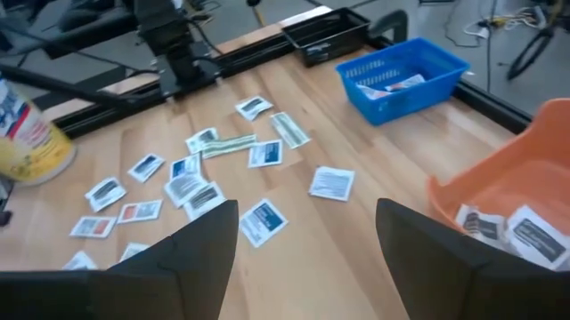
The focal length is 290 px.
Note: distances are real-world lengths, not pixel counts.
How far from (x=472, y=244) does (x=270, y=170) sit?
0.345 m

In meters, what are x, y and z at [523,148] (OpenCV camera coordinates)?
(0.261, -0.015, 0.309)

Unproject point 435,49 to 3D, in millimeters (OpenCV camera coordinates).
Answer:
(231, -171, 434)

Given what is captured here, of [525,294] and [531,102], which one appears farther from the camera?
[531,102]

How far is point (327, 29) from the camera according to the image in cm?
63.1

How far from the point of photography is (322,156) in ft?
1.334

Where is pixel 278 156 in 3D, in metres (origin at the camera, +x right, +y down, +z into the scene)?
(-0.006, -0.008, 0.424)

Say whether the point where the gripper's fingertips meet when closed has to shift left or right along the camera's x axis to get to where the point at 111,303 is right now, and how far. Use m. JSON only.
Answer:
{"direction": "left", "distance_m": 0.033}

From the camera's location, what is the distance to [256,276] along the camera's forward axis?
0.308 metres

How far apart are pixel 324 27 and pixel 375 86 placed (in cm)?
23.1

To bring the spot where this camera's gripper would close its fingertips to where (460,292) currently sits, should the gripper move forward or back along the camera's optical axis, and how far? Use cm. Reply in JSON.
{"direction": "back", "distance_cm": 4.6}

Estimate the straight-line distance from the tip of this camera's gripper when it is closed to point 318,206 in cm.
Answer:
24.7

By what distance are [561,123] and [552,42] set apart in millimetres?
2192

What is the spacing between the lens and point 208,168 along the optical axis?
0.435m

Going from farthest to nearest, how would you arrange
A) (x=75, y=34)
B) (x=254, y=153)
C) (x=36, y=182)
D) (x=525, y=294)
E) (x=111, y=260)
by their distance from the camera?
1. (x=75, y=34)
2. (x=36, y=182)
3. (x=254, y=153)
4. (x=111, y=260)
5. (x=525, y=294)

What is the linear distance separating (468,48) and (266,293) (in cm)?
229.6

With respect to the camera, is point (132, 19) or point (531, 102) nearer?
point (132, 19)

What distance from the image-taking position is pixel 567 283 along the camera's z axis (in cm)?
4.3

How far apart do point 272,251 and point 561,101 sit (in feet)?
1.093

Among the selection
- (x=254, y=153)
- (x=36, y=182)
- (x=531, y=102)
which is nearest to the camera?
(x=254, y=153)

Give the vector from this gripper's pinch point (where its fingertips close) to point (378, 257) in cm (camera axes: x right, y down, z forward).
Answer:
(8.8, 8.0, 18.6)

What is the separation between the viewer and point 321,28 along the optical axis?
627mm

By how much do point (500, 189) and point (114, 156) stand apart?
57.1 cm

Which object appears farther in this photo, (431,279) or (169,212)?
(169,212)

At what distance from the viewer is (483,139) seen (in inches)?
14.59

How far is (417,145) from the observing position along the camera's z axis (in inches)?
15.16

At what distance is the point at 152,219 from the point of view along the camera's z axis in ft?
1.279
